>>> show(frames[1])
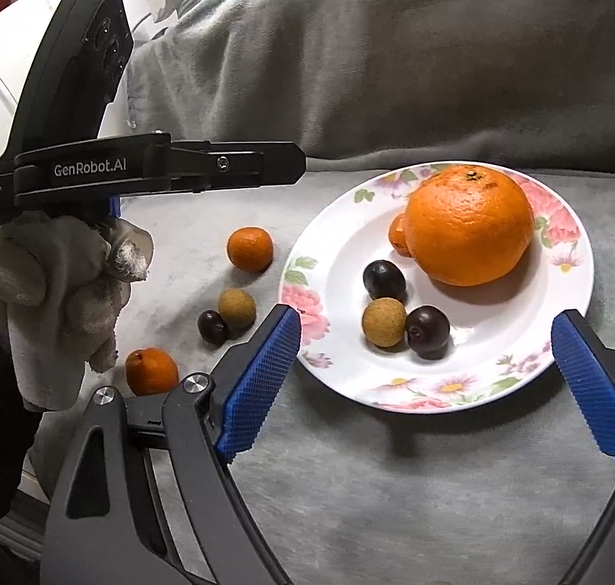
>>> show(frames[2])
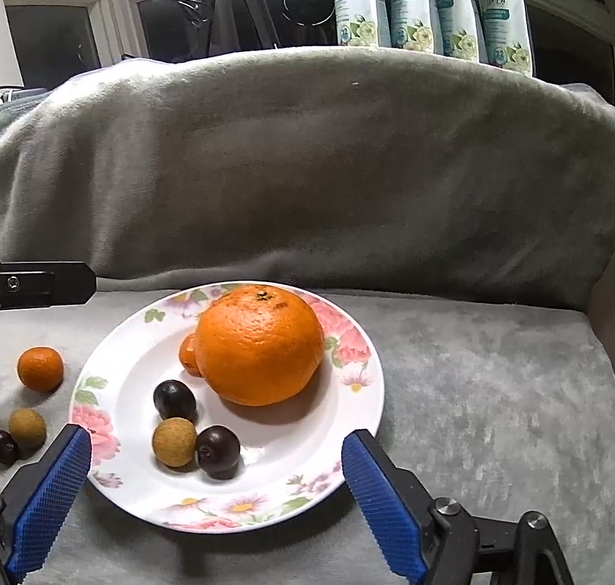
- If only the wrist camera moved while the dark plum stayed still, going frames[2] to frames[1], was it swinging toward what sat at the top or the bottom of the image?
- the bottom
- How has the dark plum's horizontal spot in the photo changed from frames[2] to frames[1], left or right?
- right
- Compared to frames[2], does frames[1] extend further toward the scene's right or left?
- left
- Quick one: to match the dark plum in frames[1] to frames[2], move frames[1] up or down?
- down
